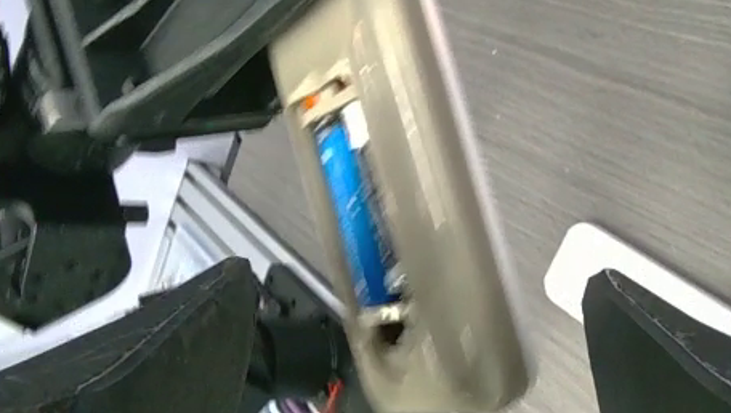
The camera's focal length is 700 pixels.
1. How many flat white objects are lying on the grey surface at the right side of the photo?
One
2. Give me the range from the camera to the beige remote seen at 390,120. (in centimetres)
~14.2 centimeters.
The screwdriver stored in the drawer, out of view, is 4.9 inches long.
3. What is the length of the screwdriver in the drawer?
The screwdriver in the drawer is 4.9 inches long.
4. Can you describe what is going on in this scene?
A dark robotic gripper is holding a beige device above a grey, wood-grained surface, with something blue showing inside the device. A flat white object lies on the surface to the right, and dark gripper fingers reach in from the bottom corners.
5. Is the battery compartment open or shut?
Open
6. pixel 486,253 further from lens than pixel 616,236
True or false?
False.
